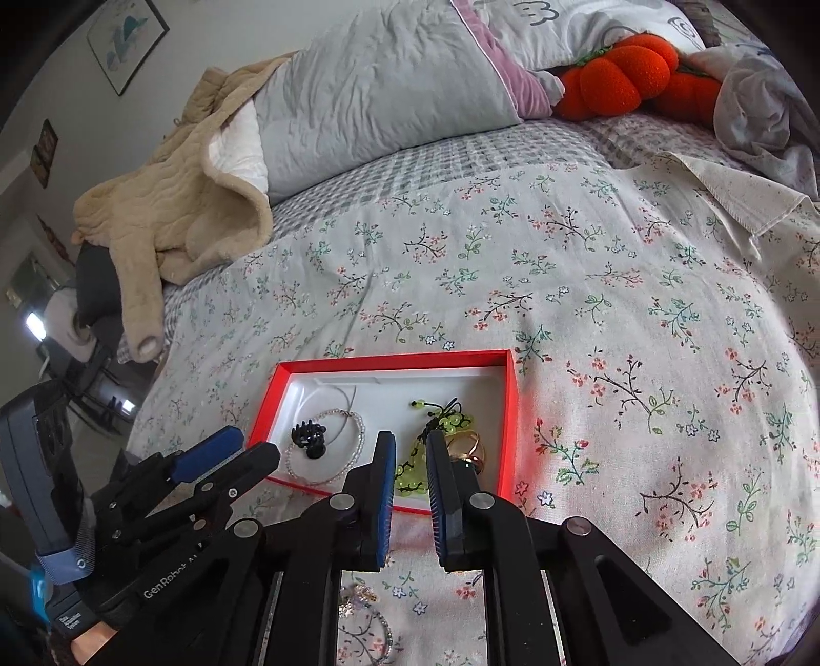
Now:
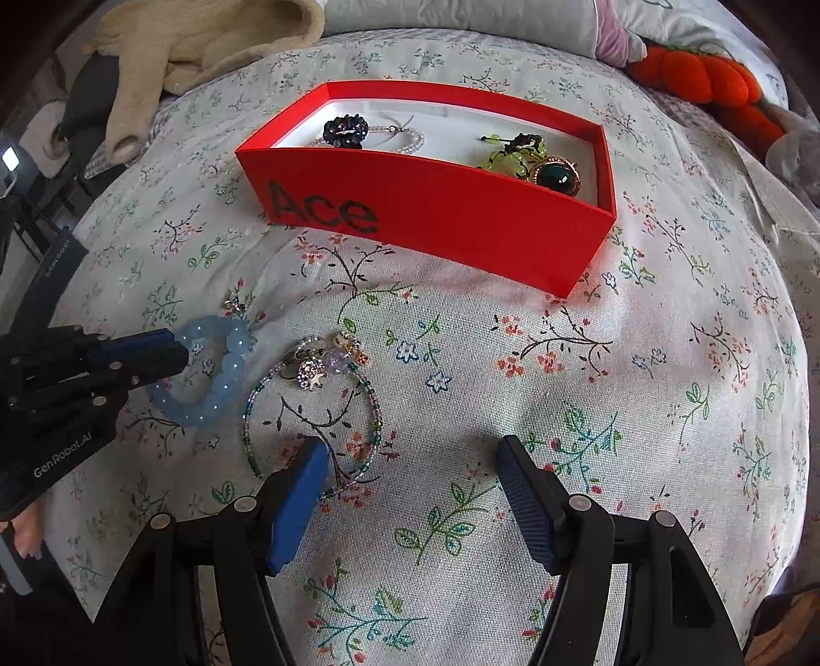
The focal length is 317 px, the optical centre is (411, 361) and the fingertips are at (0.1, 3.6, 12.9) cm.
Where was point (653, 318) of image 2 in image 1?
[593, 513]
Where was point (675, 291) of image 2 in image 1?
[623, 465]
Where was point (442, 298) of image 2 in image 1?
[409, 560]
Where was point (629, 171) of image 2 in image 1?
[574, 319]
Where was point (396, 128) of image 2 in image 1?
[345, 412]
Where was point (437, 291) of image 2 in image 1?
[406, 554]
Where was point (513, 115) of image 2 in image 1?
[433, 365]
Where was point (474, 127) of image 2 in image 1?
[405, 389]
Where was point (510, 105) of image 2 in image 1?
[427, 358]
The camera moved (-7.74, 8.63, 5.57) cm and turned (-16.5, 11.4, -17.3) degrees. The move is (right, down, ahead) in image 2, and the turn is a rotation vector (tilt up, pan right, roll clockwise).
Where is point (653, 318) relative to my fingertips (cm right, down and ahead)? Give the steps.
In image 1: (593, 513)
Lens distortion: too large to triangulate
Estimated depth ≈ 12.9 cm
Right of the camera ≈ 12.7 cm
Down from the camera ≈ -2.2 cm
From the fingertips = (right, down, depth) - fingertips = (12.7, -2.2, 12.9) - (0.1, 3.6, 12.9) = (12.6, -5.8, 0.0) cm
If I closed now, would that point be between the fingertips? no
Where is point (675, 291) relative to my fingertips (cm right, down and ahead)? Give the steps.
In image 1: (623, 465)
Lens distortion: too large to triangulate
Estimated depth ≈ 13.4 cm
Right of the camera ≈ 15.4 cm
Down from the camera ≈ -4.1 cm
From the fingertips = (right, down, depth) - fingertips = (15.4, -4.1, 13.4) - (0.1, 3.6, 12.9) = (15.3, -7.7, 0.5) cm
If I closed now, would that point be between the fingertips? no
